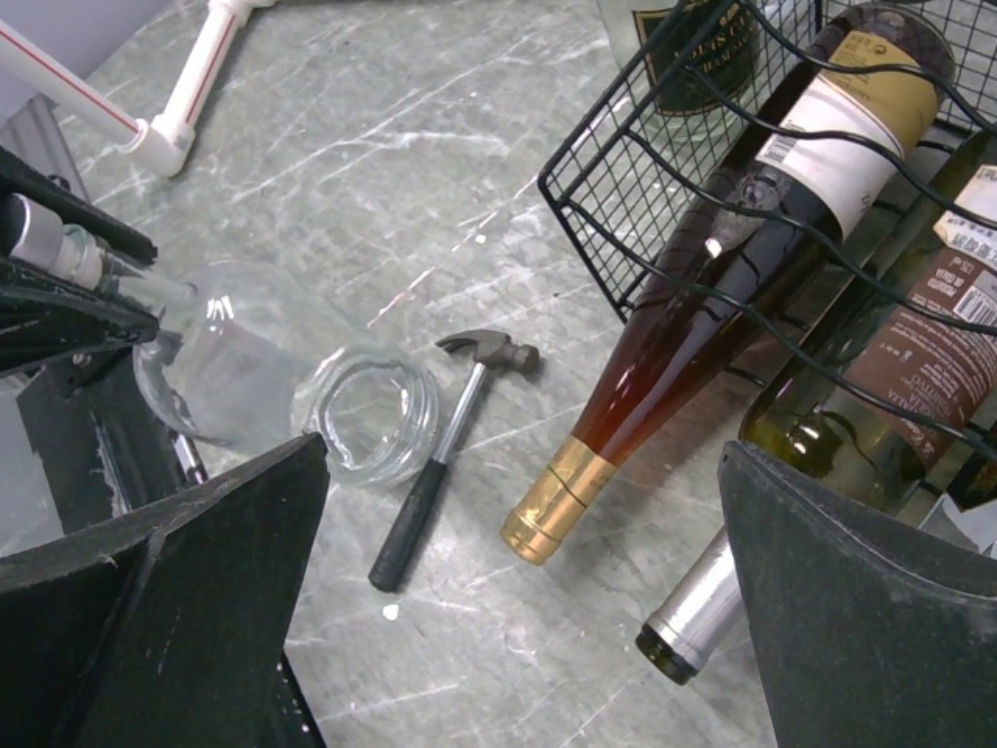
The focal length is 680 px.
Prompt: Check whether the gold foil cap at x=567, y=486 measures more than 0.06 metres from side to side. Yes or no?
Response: no

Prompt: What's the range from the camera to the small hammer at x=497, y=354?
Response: 0.410 metres

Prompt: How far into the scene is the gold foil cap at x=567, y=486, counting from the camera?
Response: 0.329 metres

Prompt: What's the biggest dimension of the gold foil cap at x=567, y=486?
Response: 0.061 metres

